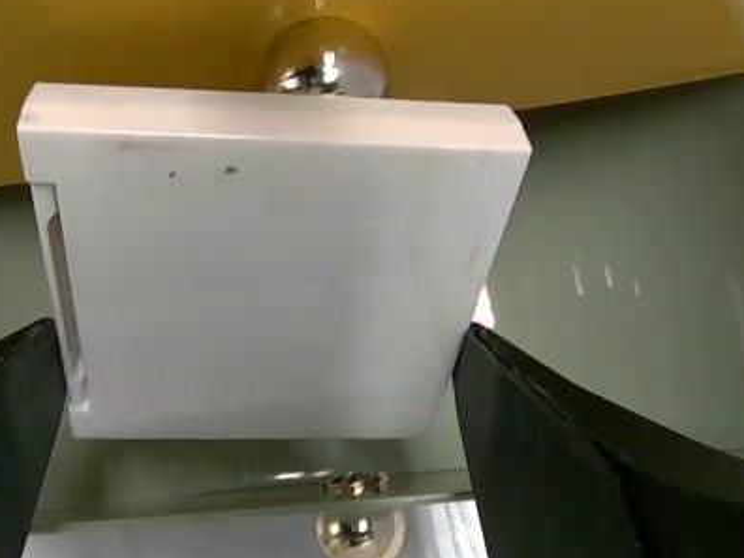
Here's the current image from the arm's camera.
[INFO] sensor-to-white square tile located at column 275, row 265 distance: 122mm
